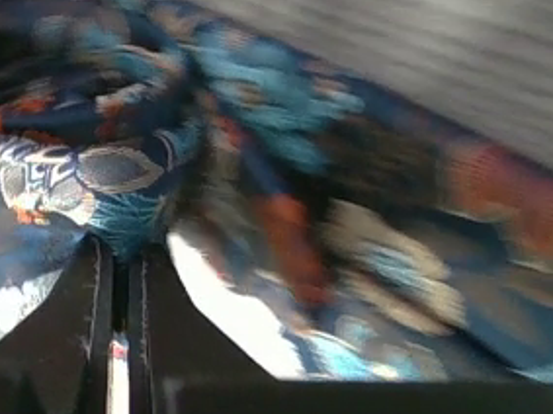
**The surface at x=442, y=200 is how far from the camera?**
The depth of the surface at x=442, y=200 is 11.7 centimeters.

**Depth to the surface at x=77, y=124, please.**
The photo places the surface at x=77, y=124 at a depth of 12.5 centimeters.

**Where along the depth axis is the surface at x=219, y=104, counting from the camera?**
The depth of the surface at x=219, y=104 is 14.1 centimeters.

